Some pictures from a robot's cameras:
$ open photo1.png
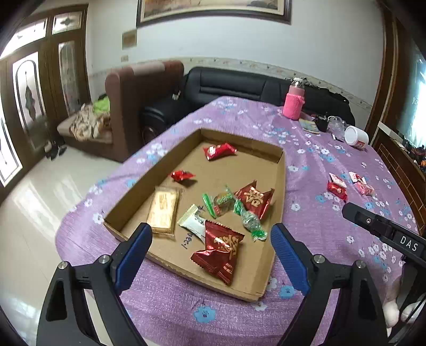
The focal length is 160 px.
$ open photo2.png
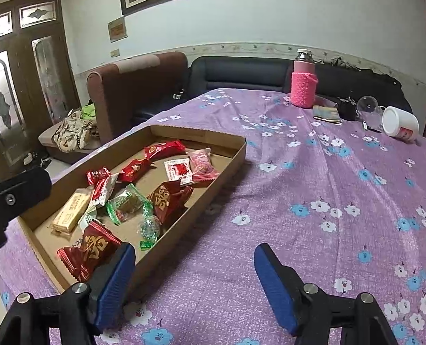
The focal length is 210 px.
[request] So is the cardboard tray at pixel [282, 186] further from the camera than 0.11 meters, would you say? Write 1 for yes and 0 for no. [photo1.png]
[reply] 1
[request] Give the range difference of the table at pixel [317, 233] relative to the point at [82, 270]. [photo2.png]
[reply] The table at pixel [317, 233] is farther by 0.064 meters.
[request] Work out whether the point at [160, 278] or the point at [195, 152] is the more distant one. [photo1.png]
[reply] The point at [195, 152] sits farther back.
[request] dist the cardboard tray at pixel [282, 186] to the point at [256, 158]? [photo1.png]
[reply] I get 0.124 meters.
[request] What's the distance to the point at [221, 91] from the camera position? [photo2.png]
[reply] About 0.728 meters.
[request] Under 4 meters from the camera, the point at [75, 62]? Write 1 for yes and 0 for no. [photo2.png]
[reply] 1
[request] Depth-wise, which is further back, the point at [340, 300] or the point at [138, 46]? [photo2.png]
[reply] The point at [138, 46] is more distant.
